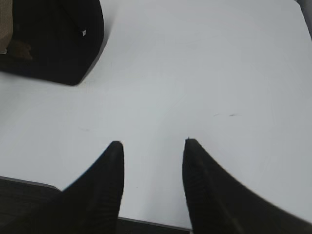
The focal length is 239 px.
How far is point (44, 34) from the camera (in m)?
0.36
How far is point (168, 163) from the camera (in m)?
0.35
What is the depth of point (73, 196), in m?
0.07
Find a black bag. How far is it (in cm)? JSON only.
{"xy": [53, 39], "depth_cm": 36.9}
